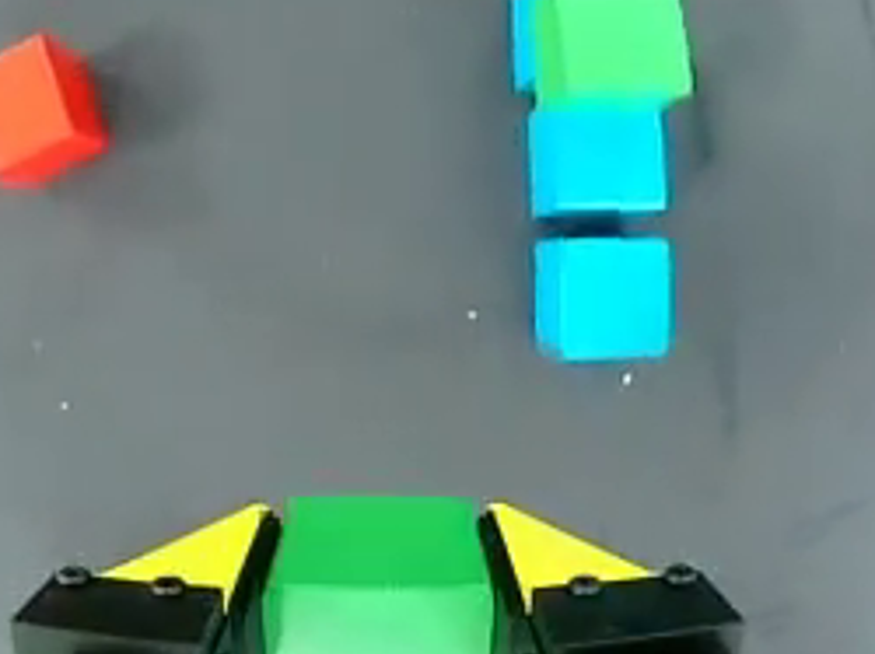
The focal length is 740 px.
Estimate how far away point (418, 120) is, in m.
0.21
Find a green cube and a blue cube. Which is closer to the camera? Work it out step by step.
Green cube: pixel (376, 596), depth ~ 8.3 cm
Blue cube: pixel (603, 288), depth ~ 18.0 cm
Depths: 8.3 < 18.0
Closer: green cube
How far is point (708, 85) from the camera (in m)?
0.21
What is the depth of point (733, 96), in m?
0.21
